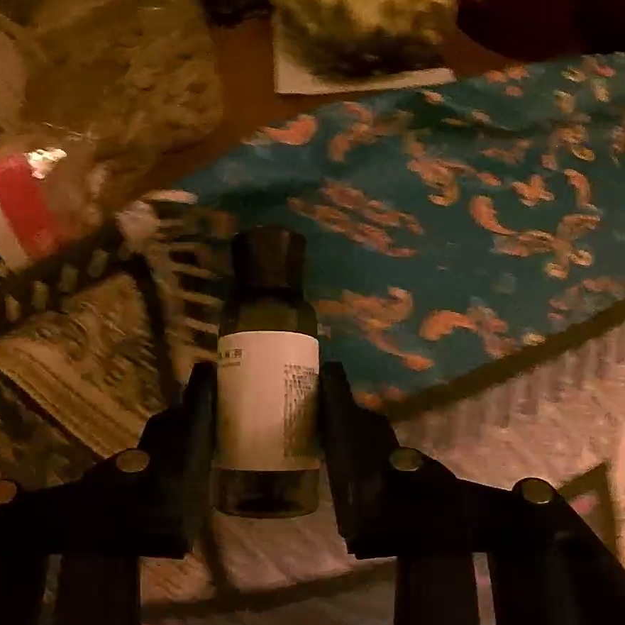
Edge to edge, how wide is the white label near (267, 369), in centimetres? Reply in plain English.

The white label near (267, 369) is roughly 2.4 cm across.

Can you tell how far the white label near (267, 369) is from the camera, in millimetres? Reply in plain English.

The white label near (267, 369) appears at a camera distance of 103 mm.

